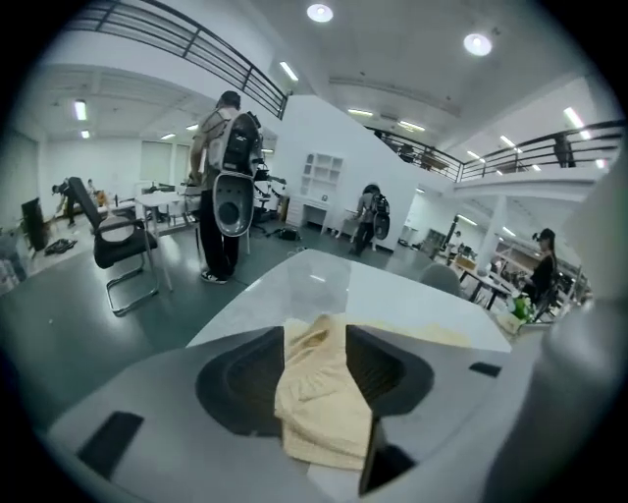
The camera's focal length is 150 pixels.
Prompt: I'd like to know how much farther point (x=336, y=118) is than point (x=348, y=309) from where the camera is. Answer in feet.
Response: 8.9

Prompt: Guess how far point (x=349, y=121) is from the lens. Answer in feet.
Response: 9.8

Prompt: At what distance from the camera does point (x=256, y=228) appear? Answer in feet.
Response: 9.4

